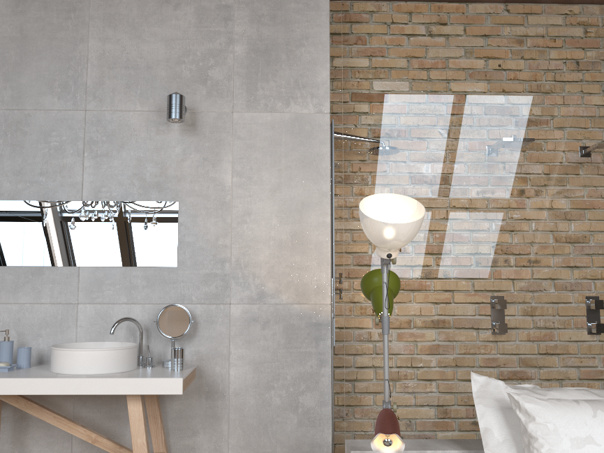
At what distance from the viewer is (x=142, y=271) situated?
3.54m

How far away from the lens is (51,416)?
125 inches

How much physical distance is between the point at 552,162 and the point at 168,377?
2.14 metres

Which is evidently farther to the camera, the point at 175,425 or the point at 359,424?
the point at 175,425

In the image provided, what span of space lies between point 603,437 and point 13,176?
3.24 metres

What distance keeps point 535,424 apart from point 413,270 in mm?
875

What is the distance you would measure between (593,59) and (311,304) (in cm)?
196

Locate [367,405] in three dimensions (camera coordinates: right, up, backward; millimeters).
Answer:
(305, -836, -2900)

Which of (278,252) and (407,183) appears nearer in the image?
(407,183)

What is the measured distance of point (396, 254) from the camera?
8.29 ft

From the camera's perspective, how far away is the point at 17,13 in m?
3.66

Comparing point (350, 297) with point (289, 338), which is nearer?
point (350, 297)

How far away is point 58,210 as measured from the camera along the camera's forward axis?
11.6 feet

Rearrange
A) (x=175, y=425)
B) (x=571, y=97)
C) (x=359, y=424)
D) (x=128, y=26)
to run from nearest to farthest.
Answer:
1. (x=359, y=424)
2. (x=571, y=97)
3. (x=175, y=425)
4. (x=128, y=26)

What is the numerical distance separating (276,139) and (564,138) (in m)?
1.56

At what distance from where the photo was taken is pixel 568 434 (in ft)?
7.73

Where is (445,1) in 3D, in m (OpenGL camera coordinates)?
(0.72, 1.14, -3.13)

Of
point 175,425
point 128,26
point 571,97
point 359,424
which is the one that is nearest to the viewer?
point 359,424

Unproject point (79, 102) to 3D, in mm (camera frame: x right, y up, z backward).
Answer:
(-1310, 733, -3619)

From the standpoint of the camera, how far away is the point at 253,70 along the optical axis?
3690 millimetres

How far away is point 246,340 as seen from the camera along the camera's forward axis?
3525 millimetres

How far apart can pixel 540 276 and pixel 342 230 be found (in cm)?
138

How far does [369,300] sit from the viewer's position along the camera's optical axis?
9.24 feet
